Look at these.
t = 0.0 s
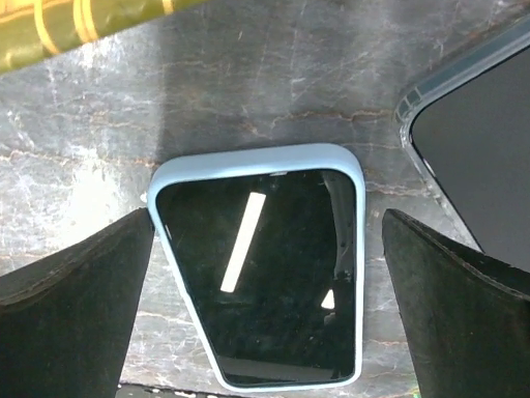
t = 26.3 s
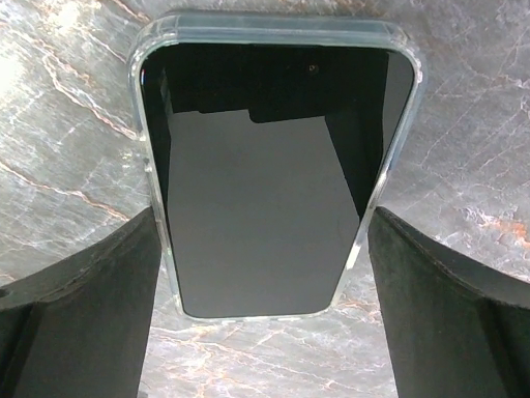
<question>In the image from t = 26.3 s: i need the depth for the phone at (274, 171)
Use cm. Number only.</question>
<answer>12.8</answer>
